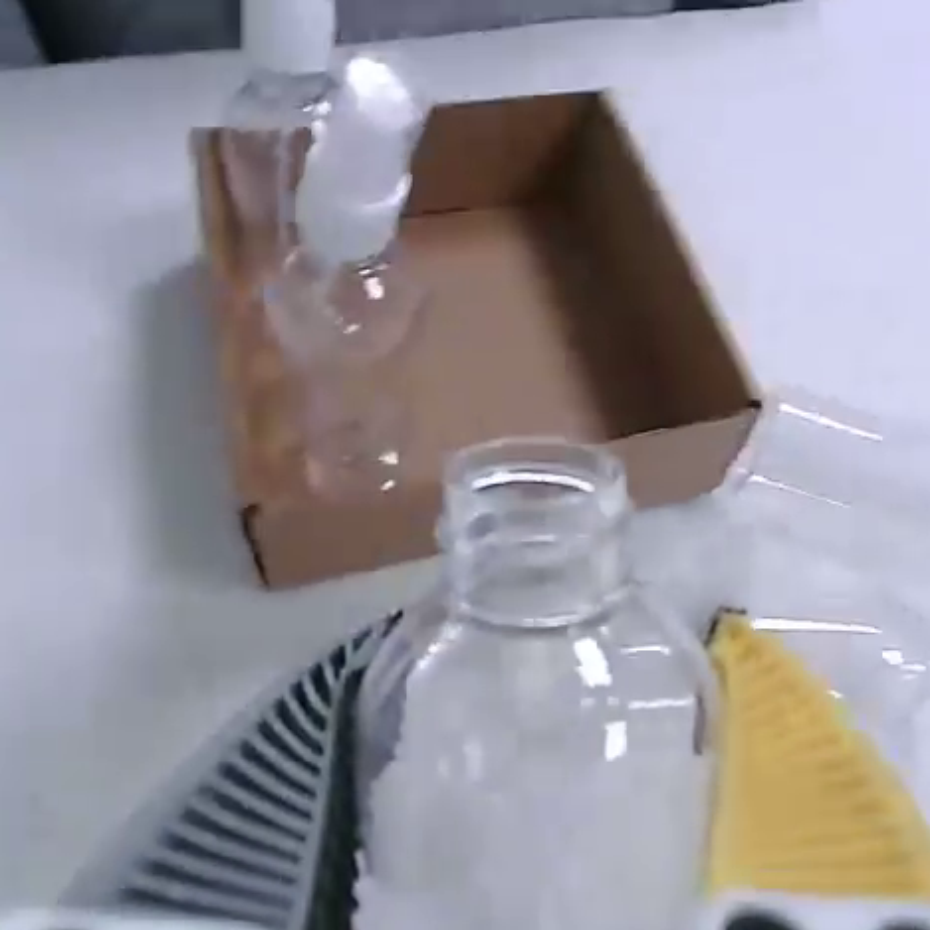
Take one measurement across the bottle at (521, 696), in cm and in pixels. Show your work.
Physical size ≈ 5.3 cm
Edges: (359, 695), (714, 698)
Size in pixels = √((714 − 359)² + (698 − 695)²) = 355 px
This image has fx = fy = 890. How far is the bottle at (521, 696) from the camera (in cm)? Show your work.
Depth = focal length × physical size / size in pixels = 890 × 5.3 / 355 = 13.3 cm
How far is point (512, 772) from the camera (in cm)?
12.4
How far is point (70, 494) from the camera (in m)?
0.30
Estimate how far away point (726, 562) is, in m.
0.31
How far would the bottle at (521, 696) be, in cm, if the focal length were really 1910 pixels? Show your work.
Depth = focal length × physical size / size in pixels = 1910 × 5.3 / 355 = 28.5 cm
